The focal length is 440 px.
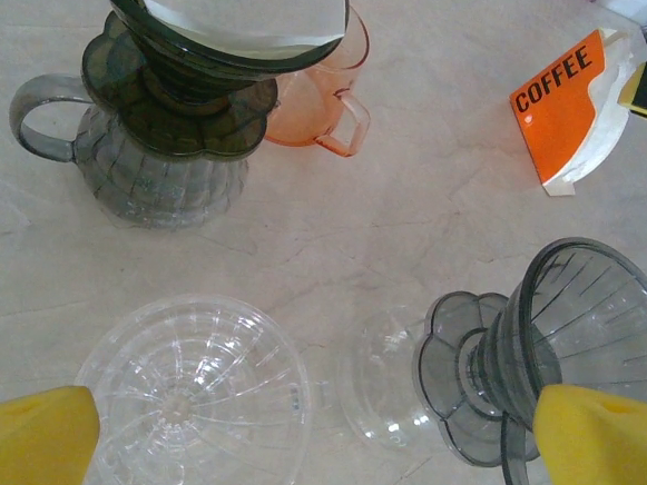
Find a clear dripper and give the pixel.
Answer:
(190, 382)

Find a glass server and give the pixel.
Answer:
[152, 160]

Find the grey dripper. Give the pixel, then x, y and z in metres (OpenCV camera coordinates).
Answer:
(586, 344), at (0.131, 0.051, 0.219)

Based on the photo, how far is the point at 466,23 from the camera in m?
0.53

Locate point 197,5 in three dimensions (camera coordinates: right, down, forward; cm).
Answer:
(-4.1, -7.8, 14.1)

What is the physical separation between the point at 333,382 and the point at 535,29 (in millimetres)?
564

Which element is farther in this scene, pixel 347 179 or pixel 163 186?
pixel 347 179

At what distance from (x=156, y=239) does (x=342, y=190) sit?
6.12 inches

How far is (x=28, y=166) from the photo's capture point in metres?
0.27

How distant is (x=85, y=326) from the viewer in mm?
252

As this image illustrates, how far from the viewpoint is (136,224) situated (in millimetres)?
277

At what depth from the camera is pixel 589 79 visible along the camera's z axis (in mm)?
431

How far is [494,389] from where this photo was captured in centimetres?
19.6

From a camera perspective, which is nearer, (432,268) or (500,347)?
(500,347)

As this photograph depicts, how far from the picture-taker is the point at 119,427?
0.24 m

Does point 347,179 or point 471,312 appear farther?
point 347,179

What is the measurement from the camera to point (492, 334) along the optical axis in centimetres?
19.6

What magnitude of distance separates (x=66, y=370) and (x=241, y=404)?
0.340 feet

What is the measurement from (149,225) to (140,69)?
102mm

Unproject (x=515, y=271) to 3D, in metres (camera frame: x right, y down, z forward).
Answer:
(0.184, 0.029, 0.424)
